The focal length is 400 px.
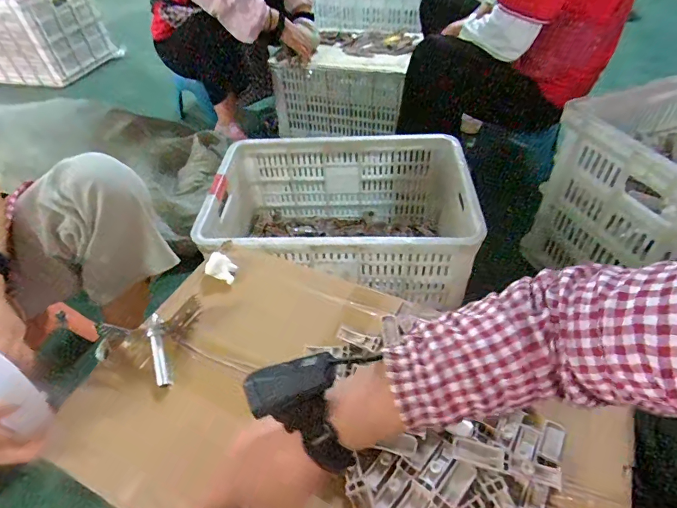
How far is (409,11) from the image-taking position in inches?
50.84

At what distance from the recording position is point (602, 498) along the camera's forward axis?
0.381 meters

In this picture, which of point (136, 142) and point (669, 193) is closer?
point (669, 193)

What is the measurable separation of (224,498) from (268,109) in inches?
47.61

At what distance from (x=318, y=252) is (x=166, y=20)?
1.007 m

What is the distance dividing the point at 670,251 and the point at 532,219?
0.329 meters

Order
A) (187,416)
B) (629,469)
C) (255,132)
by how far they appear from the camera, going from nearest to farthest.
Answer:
(629,469), (187,416), (255,132)

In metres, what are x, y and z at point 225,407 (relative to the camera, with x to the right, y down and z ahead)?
(-0.135, 0.183, 0.478)

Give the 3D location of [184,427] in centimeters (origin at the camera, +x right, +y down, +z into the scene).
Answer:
(-17.8, 19.9, 46.1)

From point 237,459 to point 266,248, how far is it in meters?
0.358

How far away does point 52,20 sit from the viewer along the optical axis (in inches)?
66.73

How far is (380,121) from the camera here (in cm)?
123.1

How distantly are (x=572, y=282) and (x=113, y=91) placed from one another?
228.6 cm

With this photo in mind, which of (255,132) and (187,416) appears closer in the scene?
(187,416)

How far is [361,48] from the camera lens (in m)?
1.185

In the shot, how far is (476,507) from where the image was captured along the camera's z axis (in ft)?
1.253

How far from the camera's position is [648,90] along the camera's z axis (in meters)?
0.788

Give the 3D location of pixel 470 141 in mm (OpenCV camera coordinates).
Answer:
(406, -345, 1239)

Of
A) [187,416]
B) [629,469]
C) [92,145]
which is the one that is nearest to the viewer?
[629,469]

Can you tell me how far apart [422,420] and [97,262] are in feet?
1.739

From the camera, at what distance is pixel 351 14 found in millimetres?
1401

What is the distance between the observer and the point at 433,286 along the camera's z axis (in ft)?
2.472

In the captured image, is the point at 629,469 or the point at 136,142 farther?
the point at 136,142
